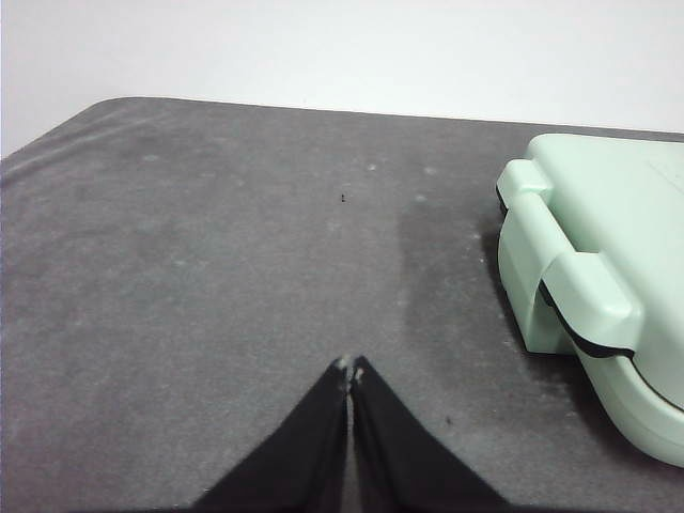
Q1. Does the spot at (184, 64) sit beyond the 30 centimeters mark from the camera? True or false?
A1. True

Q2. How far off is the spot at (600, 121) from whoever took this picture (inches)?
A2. ~27.3 inches

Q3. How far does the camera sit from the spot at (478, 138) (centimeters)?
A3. ~62.7 centimeters

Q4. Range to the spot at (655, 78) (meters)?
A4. ~0.657 meters

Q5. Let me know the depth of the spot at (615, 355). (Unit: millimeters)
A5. ~220 millimeters

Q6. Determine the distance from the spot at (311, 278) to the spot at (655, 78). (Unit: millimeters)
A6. ~595 millimeters

